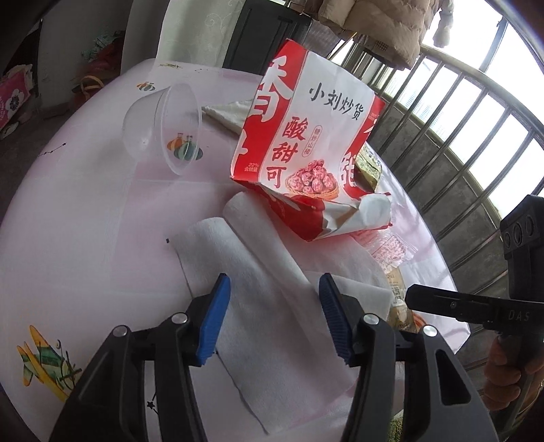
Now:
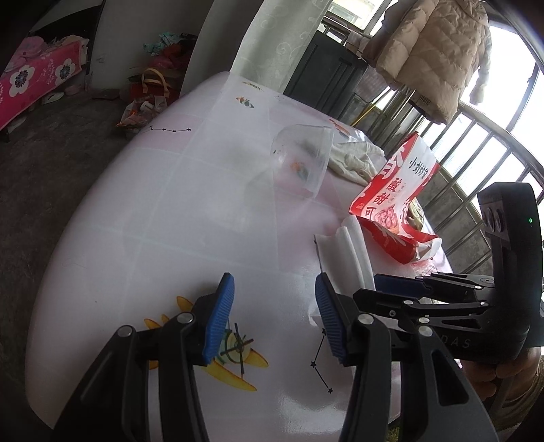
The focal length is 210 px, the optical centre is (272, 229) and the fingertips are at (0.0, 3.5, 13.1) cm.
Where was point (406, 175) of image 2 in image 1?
[314, 113]
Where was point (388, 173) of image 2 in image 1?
[268, 111]
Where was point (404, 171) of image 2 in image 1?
[304, 105]
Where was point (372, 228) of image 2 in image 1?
[264, 194]
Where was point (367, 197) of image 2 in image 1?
[255, 152]
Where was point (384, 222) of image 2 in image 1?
[309, 186]
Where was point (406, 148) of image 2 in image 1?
[290, 70]
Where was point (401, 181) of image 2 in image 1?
[306, 121]
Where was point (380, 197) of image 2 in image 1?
[281, 150]
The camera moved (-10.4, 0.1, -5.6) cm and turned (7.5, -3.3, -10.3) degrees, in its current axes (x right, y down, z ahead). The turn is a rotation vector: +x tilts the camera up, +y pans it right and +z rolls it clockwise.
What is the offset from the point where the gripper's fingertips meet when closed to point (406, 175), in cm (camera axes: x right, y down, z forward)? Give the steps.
Match in image 1: (314, 113)
Lens distortion: too large to triangulate
Depth by eye ~ 21.0 cm
Right of the camera ~ 16.3 cm
Down from the camera ~ -6.4 cm
Offset = (right, down, depth) - fingertips = (16.3, -6.4, 21.0) - (0.0, 3.5, 13.1) = (16.3, -9.9, 7.9) cm
If I closed now, would that point be between the fingertips? no
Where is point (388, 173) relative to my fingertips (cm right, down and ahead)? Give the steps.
Match in image 1: (268, 111)
Lens distortion: too large to triangulate
Depth by eye ~ 19.4 cm
Right of the camera ~ 12.5 cm
Down from the camera ~ -6.0 cm
Offset = (right, down, depth) - fingertips = (12.5, -6.0, 19.4) - (0.0, 3.5, 13.1) = (12.5, -9.5, 6.3) cm
If I closed now, would that point be between the fingertips? no
